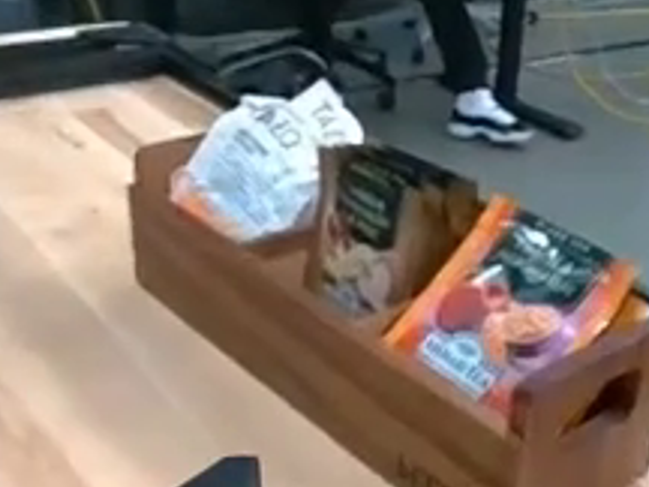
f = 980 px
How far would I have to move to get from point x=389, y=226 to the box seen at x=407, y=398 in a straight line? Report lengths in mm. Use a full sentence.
Going straight from point x=389, y=226 to the box seen at x=407, y=398 covers 81 millimetres.

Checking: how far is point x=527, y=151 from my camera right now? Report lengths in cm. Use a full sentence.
From the lens, point x=527, y=151 is about 318 centimetres away.

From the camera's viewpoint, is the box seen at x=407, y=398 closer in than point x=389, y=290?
Yes.

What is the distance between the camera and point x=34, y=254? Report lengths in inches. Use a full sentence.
Point x=34, y=254 has a depth from the camera of 19 inches.

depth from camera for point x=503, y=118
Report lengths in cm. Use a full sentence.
Relative to the camera, point x=503, y=118 sits at a depth of 334 centimetres.

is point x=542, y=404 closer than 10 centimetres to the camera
No.

